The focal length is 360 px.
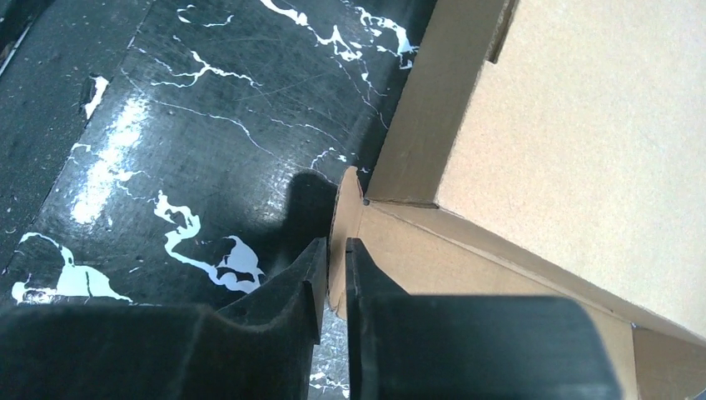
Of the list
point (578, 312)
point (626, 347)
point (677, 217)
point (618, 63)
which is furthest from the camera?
point (626, 347)

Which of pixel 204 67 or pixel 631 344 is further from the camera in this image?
pixel 631 344

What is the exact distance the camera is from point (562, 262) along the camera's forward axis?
0.160 m

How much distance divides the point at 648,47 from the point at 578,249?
0.368ft

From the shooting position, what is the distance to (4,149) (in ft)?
0.448

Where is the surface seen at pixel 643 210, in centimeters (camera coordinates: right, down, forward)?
(14.7, 0.3, 18.1)

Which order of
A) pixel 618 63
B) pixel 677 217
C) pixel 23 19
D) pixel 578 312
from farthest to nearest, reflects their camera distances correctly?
1. pixel 677 217
2. pixel 618 63
3. pixel 23 19
4. pixel 578 312

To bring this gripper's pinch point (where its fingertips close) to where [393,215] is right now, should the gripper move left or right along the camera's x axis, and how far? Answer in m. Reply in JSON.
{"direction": "right", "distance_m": 0.028}

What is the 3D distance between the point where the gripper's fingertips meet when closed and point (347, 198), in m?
0.028

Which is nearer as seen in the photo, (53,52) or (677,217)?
(53,52)

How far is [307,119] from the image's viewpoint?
0.177 m

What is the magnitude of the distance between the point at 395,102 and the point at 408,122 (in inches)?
0.98

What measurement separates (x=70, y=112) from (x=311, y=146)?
100 millimetres

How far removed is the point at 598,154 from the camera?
0.167 meters

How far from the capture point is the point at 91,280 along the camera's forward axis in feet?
0.477

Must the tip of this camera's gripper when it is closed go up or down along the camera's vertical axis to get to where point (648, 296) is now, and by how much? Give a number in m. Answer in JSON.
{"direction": "down", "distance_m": 0.030}

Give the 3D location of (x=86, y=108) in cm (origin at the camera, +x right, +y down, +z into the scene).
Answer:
(-10.9, -3.9, 14.5)

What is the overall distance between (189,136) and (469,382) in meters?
0.158

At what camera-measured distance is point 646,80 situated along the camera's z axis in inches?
7.12

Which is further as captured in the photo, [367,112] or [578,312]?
[367,112]

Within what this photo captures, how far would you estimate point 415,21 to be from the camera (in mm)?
198

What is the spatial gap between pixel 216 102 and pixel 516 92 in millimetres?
129

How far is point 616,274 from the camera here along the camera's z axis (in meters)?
0.175

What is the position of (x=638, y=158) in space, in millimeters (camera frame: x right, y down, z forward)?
(143, -23, 179)

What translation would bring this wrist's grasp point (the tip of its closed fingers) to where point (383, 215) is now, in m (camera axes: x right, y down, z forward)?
(0.023, -0.012, 0.036)

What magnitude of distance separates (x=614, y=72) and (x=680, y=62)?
0.056 metres

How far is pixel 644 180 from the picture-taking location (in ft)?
0.597
